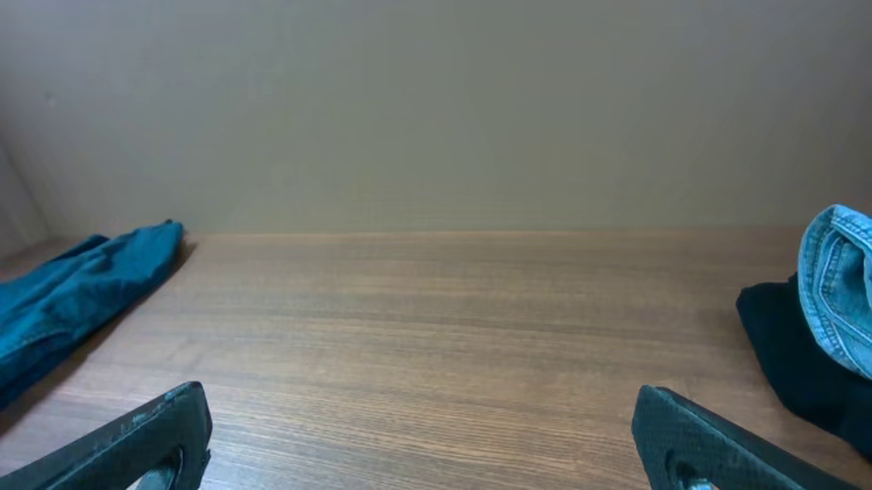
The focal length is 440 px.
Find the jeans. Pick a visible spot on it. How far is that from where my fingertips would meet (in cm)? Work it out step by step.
Where the fingertips would meet: at (430, 406), depth ~ 9.5 cm
Jeans: at (837, 238), depth ~ 28.2 cm
Forward = object depth - fingertip depth = 28.2 - 9.5 = 18.7 cm
Right of the fingertips ~ 26.2 cm
Down from the fingertips ~ -3.8 cm
Straight-line distance = sqrt(forward**2 + right**2 + down**2) = sqrt(18.7**2 + 26.2**2 + (-3.8)**2) = 32.4 cm
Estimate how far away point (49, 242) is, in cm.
87.1
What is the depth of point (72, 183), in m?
0.819
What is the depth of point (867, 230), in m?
0.261
